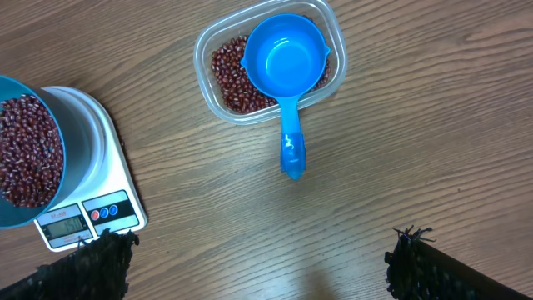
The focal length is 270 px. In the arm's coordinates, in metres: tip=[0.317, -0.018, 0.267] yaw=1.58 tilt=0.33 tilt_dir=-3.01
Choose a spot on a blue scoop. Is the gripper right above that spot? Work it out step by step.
Blue scoop: at (287, 49)
Going straight down, the gripper lands at: (274, 154)
Error right in the picture ≈ 0.016 m
Error up in the picture ≈ 0.130 m
Picture right, in the arm's axes = (cos(yaw), sin(yaw)) = (cos(1.58), sin(1.58)) = (-0.009, 1.000)
Picture up, in the arm's axes = (-sin(yaw), cos(yaw)) = (-1.000, -0.009)
Move = error right · picture right + error up · picture up = 0.016 · (-0.009, 1.000) + 0.130 · (-1.000, -0.009) = (-0.130, 0.015) m
Target = tip + move = (0.317, -0.018) + (-0.130, 0.015) = (0.187, -0.003) m
Length of the move = √((-0.130)² + 0.015²) = 0.131 m
Lined up (within 0.02 m)? 0.131 ≥ 0.02, so no
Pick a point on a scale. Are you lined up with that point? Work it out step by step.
Scale: at (102, 207)
Going straight down, the gripper lands at: (274, 154)
Error right in the picture ≈ -0.237 m
Error up in the picture ≈ -0.073 m
Picture right, in the arm's axes = (cos(yaw), sin(yaw)) = (cos(1.58), sin(1.58)) = (-0.009, 1.000)
Picture up, in the arm's axes = (-sin(yaw), cos(yaw)) = (-1.000, -0.009)
Move = error right · picture right + error up · picture up = -0.237 · (-0.009, 1.000) + (-0.073) · (-1.000, -0.009) = (0.075, -0.236) m
Target = tip + move = (0.317, -0.018) + (0.075, -0.236) = (0.392, -0.254) m
Length of the move = √(0.075² + (-0.236)²) = 0.248 m
Lined up (within 0.02 m)? 0.248 ≥ 0.02, so no
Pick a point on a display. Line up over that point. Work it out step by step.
Display: at (67, 226)
Going straight down, the gripper lands at: (274, 154)
Error right in the picture ≈ -0.292 m
Error up in the picture ≈ -0.103 m
Picture right, in the arm's axes = (cos(yaw), sin(yaw)) = (cos(1.58), sin(1.58)) = (-0.009, 1.000)
Picture up, in the arm's axes = (-sin(yaw), cos(yaw)) = (-1.000, -0.009)
Move = error right · picture right + error up · picture up = -0.292 · (-0.009, 1.000) + (-0.103) · (-1.000, -0.009) = (0.106, -0.291) m
Target = tip + move = (0.317, -0.018) + (0.106, -0.291) = (0.423, -0.309) m
Length of the move = √(0.106² + (-0.291)²) = 0.310 m
Lined up before moving (within 0.02 m)? 0.310 ≥ 0.02, so no
